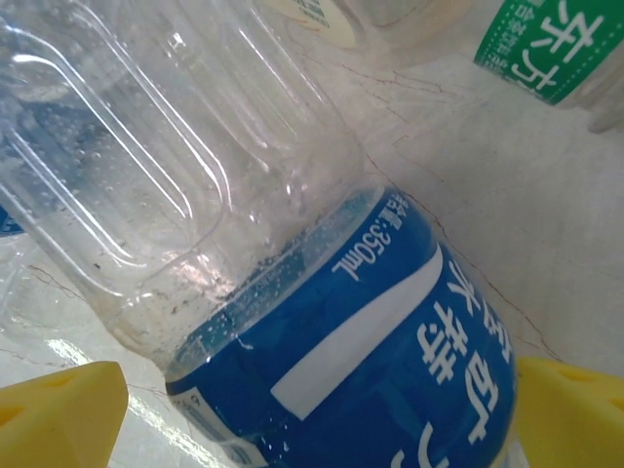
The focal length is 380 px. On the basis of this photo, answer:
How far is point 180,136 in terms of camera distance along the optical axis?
12.3 cm

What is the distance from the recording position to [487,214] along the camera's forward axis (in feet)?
0.35

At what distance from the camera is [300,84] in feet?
0.38

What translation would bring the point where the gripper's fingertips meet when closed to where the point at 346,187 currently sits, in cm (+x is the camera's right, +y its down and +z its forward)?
(1.0, -4.9, 2.1)

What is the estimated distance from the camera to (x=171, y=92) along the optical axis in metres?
0.12

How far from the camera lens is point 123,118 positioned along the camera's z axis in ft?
0.42

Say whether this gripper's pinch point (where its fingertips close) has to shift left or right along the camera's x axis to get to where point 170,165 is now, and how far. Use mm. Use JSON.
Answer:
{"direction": "left", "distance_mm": 46}

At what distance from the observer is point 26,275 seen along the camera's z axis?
153 millimetres

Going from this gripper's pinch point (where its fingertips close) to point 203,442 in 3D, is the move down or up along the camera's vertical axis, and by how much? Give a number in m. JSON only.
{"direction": "down", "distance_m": 0.040}

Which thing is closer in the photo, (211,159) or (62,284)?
(211,159)

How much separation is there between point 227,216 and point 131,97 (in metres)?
0.05

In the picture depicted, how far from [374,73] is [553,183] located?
5.7 centimetres

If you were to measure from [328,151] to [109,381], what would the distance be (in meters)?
0.08

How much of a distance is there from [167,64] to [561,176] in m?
0.12

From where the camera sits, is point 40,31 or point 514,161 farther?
point 40,31

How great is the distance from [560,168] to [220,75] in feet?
0.34

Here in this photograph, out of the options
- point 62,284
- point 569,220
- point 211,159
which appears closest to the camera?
point 569,220

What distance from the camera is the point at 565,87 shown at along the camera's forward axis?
2.71 inches

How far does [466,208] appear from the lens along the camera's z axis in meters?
0.11

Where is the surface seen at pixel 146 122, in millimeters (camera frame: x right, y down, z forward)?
(-53, -37, 125)

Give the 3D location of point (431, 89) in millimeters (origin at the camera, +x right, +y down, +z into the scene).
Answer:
(35, -41, 107)

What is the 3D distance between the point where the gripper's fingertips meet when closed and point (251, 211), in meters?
0.05

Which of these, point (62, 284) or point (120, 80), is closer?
point (120, 80)

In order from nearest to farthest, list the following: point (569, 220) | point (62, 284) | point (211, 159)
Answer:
point (569, 220) < point (211, 159) < point (62, 284)

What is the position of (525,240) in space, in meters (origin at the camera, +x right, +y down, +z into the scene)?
(0.059, 0.001, 0.103)

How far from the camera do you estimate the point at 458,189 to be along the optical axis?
0.351 feet
